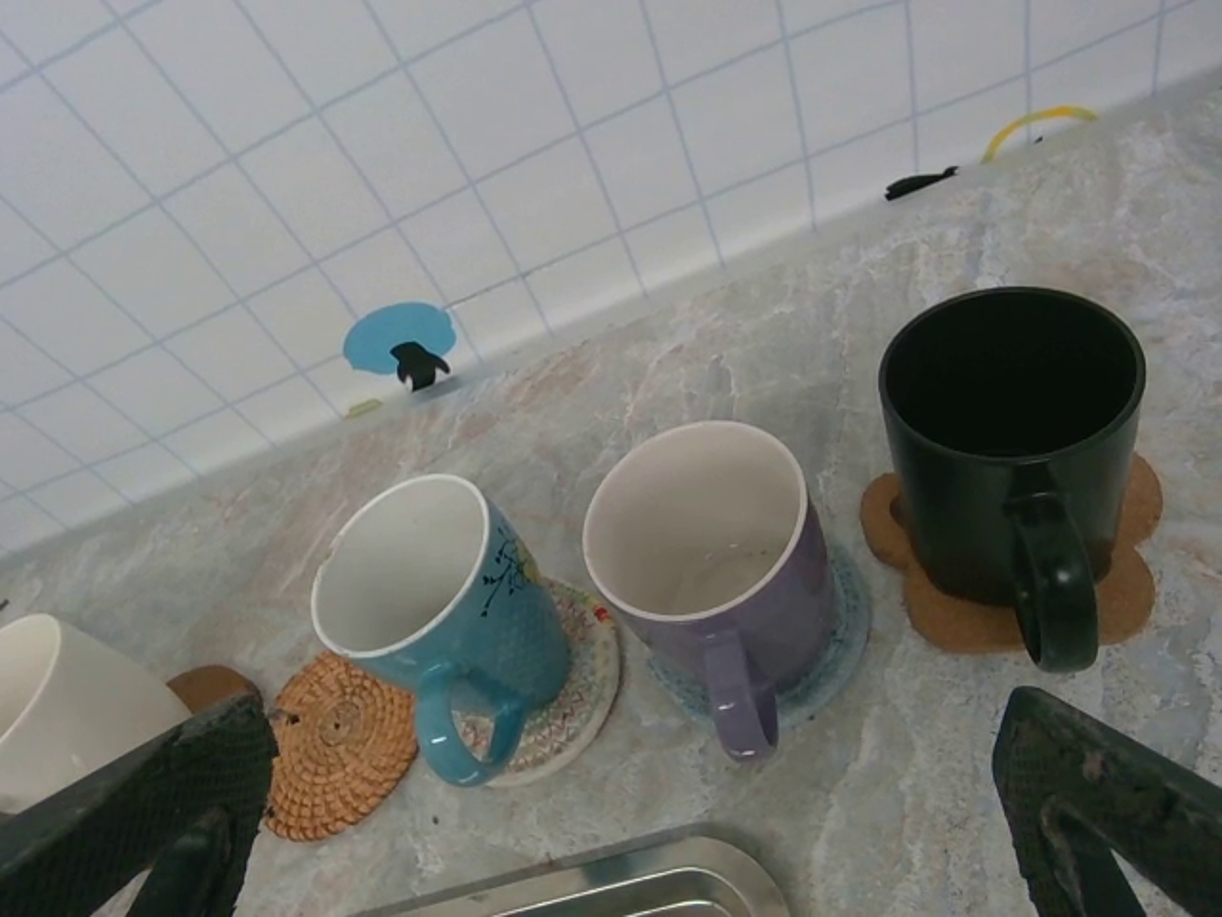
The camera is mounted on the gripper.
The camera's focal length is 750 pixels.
Is the purple mug too wide for fingers limited to a 3 cm opening?
(A) Yes
(B) No
A
Moving the purple mug horizontally to reach the bare woven coaster at pixel <340, 734>: right or left?
(A) left
(B) right
A
If the purple mug were slid to the bare woven coaster at pixel <340, 734>, which way would it move in the image, down or up?
(A) down
(B) up
A
